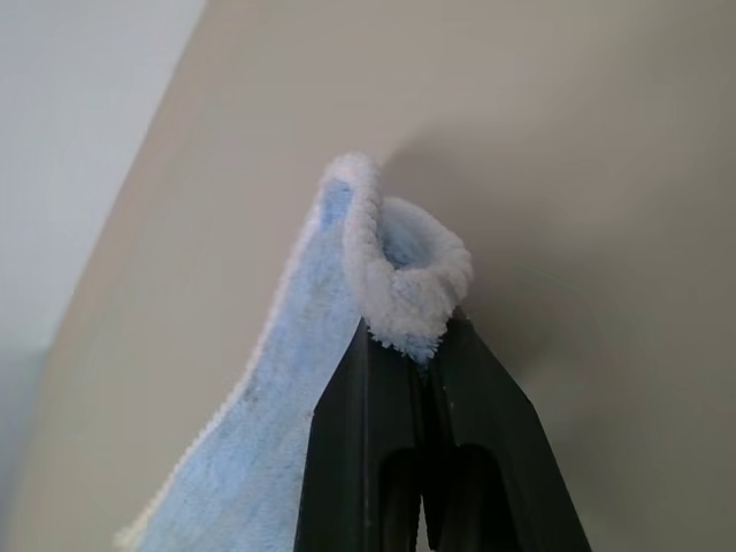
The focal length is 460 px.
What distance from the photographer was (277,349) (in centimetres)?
13.0

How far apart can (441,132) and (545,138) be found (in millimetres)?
29

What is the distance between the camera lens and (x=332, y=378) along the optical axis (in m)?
0.068

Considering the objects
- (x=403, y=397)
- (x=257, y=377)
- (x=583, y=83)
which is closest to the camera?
(x=403, y=397)

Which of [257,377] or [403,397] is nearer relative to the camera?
[403,397]

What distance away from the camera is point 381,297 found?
2.88 inches

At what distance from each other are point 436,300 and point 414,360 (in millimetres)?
11

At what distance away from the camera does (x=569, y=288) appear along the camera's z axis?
8.2 cm

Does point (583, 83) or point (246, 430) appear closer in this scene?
point (583, 83)

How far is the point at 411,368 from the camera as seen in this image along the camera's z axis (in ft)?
0.222

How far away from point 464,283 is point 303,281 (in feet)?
0.176

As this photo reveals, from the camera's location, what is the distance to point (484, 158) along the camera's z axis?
0.332 ft

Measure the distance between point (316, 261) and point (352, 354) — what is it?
53mm

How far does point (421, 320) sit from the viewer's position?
70 millimetres

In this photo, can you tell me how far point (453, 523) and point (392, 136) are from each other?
0.101 metres

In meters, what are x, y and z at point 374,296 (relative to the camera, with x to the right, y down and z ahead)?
(0.002, 0.003, 0.074)

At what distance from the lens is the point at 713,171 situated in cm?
7.2

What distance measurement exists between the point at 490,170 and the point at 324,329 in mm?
56

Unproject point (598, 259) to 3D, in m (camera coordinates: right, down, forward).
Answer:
(0.042, -0.003, 0.081)

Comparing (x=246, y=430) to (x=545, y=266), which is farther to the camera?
(x=246, y=430)

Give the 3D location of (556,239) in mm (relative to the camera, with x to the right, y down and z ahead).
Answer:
(37, -7, 85)

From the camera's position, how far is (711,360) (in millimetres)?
69

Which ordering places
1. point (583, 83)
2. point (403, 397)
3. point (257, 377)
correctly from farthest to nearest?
point (257, 377), point (583, 83), point (403, 397)
